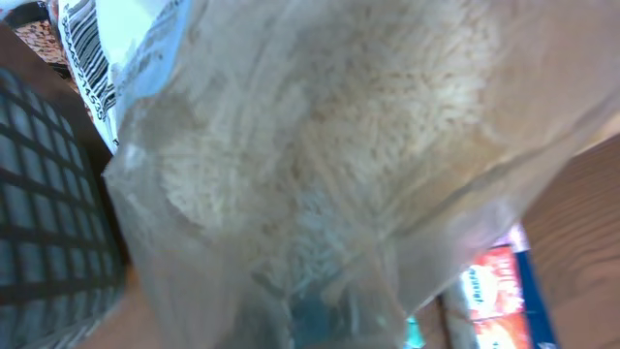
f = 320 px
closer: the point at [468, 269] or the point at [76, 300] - The point at [76, 300].
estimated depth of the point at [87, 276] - 218 millimetres.
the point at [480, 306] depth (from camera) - 259 millimetres.
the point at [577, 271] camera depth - 330 millimetres.
